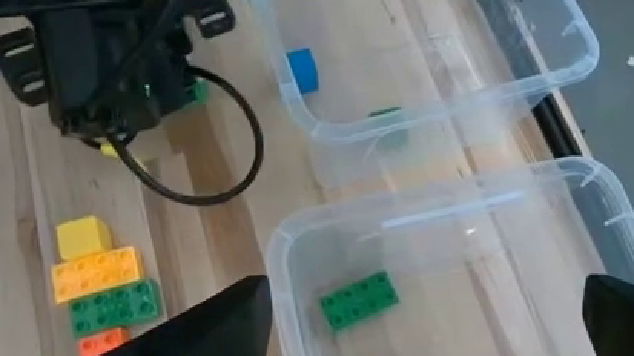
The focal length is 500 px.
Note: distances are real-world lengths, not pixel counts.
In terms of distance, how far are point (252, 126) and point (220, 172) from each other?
0.186 ft

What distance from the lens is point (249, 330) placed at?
9.3 cm

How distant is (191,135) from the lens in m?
0.505

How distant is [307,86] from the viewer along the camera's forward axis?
520 mm

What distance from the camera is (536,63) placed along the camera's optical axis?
0.501 metres

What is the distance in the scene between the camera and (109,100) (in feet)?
1.062

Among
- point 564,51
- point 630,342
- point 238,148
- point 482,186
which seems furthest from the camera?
point 238,148

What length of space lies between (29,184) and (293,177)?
23.2cm

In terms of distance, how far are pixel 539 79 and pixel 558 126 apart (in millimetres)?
152

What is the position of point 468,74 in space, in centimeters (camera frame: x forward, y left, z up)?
(54.4, -17.0, 11.5)

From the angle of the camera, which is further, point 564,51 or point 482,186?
point 564,51

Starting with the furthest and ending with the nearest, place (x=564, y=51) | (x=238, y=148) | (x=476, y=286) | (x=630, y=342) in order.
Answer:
(x=238, y=148) → (x=476, y=286) → (x=564, y=51) → (x=630, y=342)

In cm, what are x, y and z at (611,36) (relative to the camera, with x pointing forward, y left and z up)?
(167.1, -104.7, 50.9)

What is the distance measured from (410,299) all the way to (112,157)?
12.06 inches

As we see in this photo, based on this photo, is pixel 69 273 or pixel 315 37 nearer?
pixel 69 273

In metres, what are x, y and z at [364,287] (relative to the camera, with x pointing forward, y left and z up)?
(0.433, -0.043, -0.097)

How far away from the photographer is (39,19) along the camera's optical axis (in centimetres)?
30.9

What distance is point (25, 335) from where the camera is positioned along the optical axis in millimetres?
428

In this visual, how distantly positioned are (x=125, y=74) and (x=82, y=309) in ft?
0.667

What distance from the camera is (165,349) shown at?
0.073 meters

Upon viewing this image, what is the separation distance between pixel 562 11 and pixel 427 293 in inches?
10.72

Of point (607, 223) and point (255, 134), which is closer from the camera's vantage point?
point (607, 223)

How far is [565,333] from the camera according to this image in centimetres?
43.5
